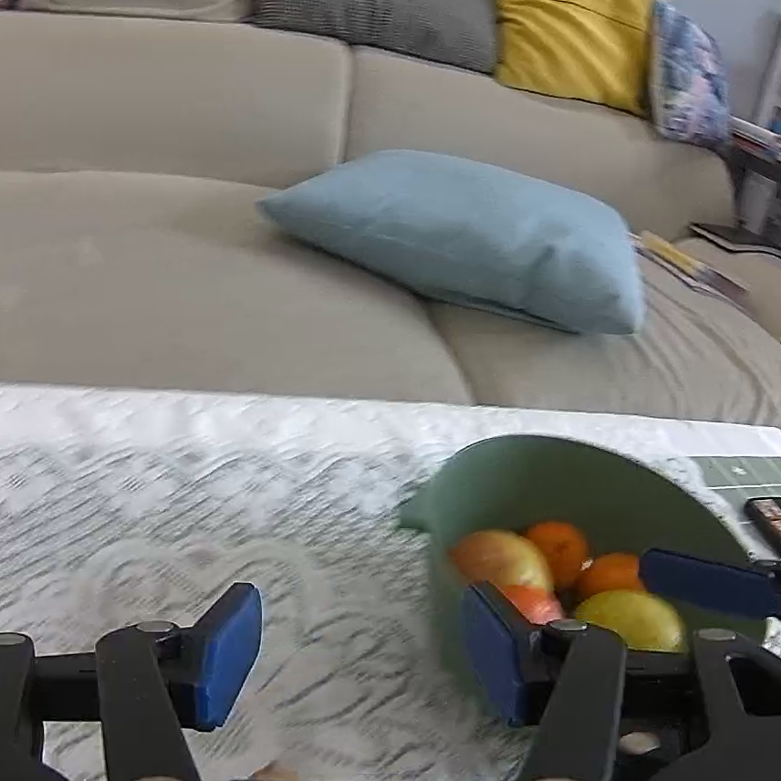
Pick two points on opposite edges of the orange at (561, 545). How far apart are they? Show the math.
Physical size ≈ 3.9 cm
Opposite edges: (546, 521), (579, 575)
Size in pixels = √((579 − 546)² + (575 − 521)²) = 63 px
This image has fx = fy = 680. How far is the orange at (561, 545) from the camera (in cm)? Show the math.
Depth = focal length × physical size ÷ size in pixels = 680 × 3.9 ÷ 63 = 42.1 cm
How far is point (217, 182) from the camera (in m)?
1.014
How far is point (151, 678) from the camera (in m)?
0.086
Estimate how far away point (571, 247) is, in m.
0.724
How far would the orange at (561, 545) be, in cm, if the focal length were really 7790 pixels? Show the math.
Depth = focal length × physical size ÷ size in pixels = 7790 × 3.9 ÷ 63 = 482.2 cm
